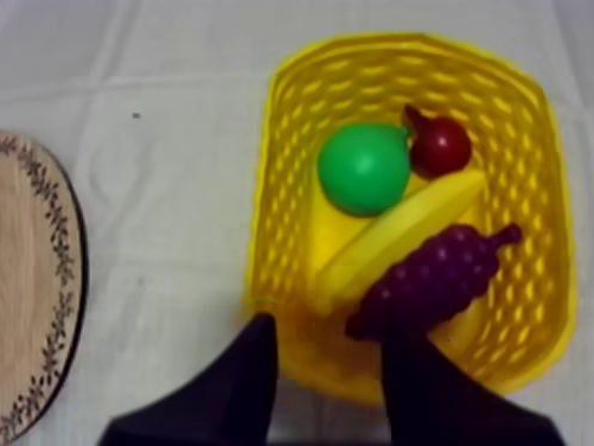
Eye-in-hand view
The small red fruit at (x=439, y=144) and the yellow basket at (x=535, y=225) differ in depth, and the closer of them is the yellow basket.
In camera coordinates, the pear at (x=364, y=167) has a depth of 0.299 meters.
Judging by eye, the banana at (x=400, y=243) is 0.302 meters from the camera.
The camera sees the spot at pixel (x=107, y=64) at a depth of 0.411 meters.
